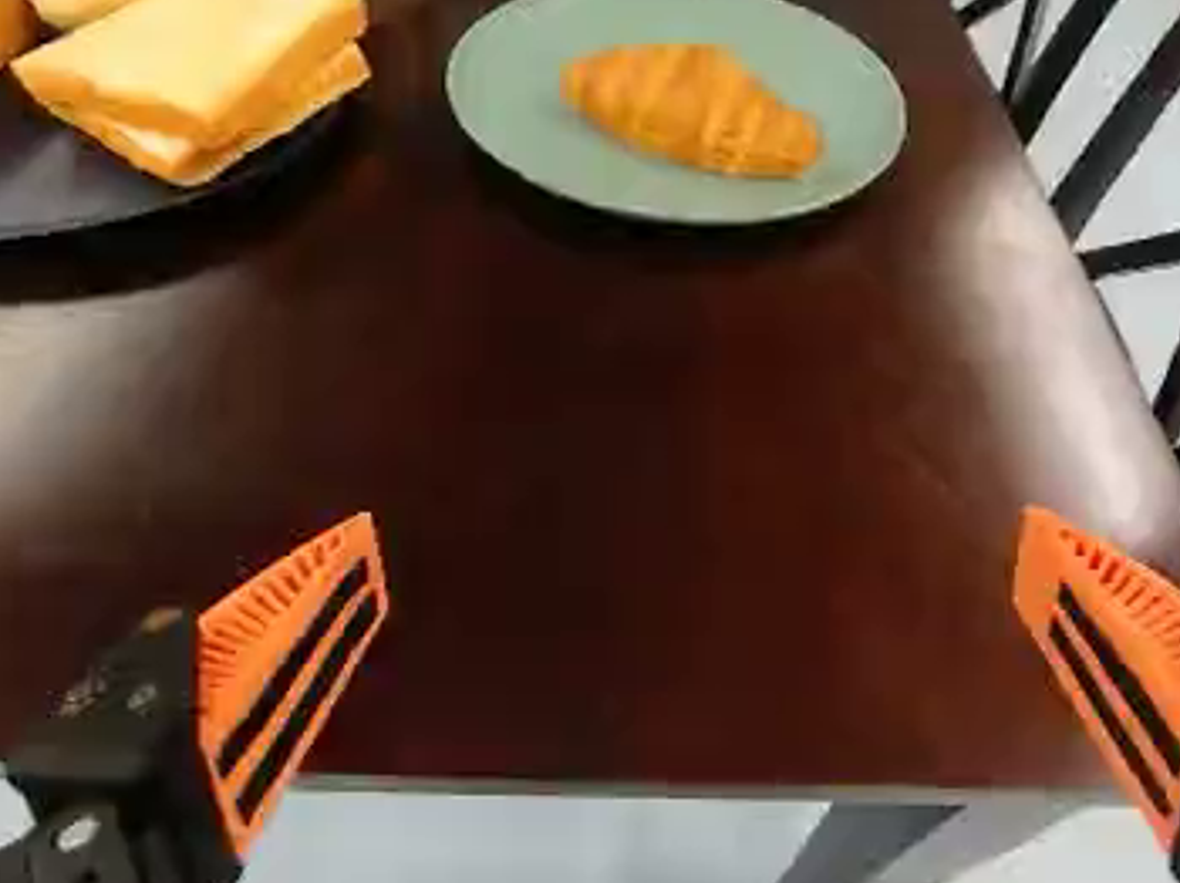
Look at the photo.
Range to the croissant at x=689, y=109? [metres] Roughly 0.401 metres.
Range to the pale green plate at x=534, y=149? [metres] Roughly 0.404 metres.
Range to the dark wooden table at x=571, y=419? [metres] Roughly 0.304 metres.
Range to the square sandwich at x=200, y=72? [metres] Roughly 0.351 metres.
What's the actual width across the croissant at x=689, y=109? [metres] roughly 0.065 metres
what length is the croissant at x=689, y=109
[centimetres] I make the croissant at x=689, y=109 about 13.8 centimetres.
